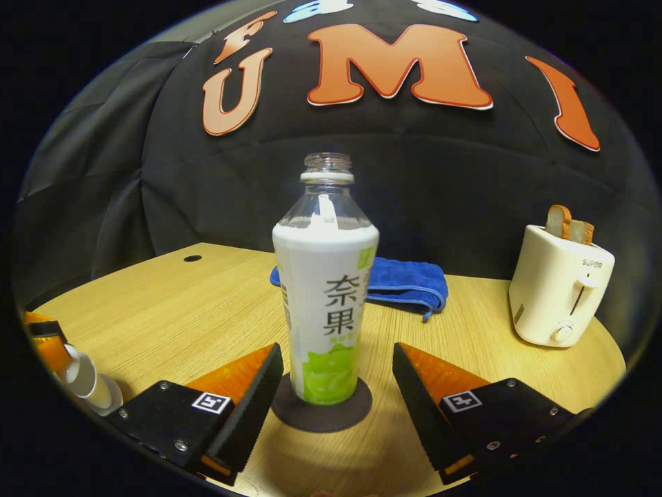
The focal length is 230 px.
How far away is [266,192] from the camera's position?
0.478 metres

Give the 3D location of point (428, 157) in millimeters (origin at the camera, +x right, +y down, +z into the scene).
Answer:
(160, -172, 315)

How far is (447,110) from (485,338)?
0.390m

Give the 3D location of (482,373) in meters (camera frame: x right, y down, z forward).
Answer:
(0.157, 0.146, 0.155)

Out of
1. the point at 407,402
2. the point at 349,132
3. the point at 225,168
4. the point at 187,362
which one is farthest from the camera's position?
the point at 225,168

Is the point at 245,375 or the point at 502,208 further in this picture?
the point at 502,208

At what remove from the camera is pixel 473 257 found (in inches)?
14.10

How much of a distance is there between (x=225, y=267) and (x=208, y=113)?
0.473m

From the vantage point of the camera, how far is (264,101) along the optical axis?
0.373 m

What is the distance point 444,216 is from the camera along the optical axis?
348 millimetres

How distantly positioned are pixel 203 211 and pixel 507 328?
2.456 feet

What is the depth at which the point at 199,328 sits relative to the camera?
0.759 feet

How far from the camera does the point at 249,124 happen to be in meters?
0.412

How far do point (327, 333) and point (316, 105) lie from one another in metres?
0.430

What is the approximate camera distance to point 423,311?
282mm

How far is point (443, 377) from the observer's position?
88 millimetres

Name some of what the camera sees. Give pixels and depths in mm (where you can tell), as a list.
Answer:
- folded blue towel (406,279): 320 mm
- white toaster (558,286)
- water bottle (325,304)
- dark round coaster (321,413): 123 mm

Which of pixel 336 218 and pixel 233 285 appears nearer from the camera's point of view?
pixel 336 218
